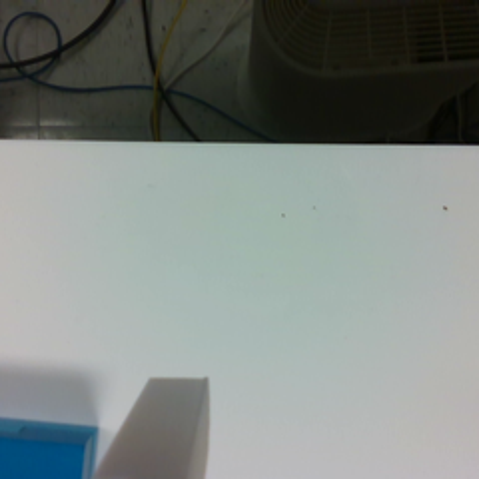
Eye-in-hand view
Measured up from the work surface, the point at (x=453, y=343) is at 0.0 inches.
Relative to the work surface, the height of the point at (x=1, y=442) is 1.1 inches.
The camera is 13.0 inches above the work surface.
